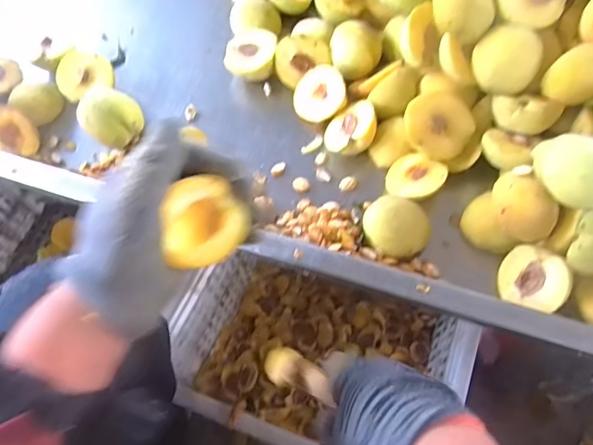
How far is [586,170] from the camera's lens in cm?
34.3

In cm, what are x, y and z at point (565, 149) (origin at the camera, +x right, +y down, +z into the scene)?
(21.4, -5.8, 36.0)

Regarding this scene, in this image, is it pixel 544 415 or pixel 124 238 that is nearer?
pixel 124 238

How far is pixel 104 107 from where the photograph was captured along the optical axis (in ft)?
1.563

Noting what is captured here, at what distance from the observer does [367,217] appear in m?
0.427

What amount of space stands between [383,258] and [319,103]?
18.9 cm

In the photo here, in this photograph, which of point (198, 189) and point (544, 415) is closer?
point (198, 189)

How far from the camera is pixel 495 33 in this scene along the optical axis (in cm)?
40.6

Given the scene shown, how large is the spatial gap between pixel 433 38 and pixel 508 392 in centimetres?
57.0

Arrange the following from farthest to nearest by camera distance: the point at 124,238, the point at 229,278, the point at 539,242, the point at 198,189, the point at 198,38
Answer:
the point at 229,278 → the point at 198,38 → the point at 539,242 → the point at 198,189 → the point at 124,238

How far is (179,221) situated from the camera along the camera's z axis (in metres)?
0.293

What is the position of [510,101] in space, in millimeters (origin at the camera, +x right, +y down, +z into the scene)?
(196, -111, 415)

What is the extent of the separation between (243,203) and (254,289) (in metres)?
0.486

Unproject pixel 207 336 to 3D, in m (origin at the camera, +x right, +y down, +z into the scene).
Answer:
(-0.130, 0.168, 0.687)

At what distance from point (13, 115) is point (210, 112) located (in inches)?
8.09

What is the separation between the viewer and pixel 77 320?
0.266 m

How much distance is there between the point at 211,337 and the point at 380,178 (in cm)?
38.5

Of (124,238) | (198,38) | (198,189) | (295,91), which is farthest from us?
(198,38)

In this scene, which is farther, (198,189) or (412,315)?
(412,315)

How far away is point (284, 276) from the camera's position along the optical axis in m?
0.804

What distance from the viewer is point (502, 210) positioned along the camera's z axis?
1.282 feet

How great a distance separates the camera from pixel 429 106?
1.425 ft

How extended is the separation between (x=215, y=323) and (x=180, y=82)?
13.70 inches
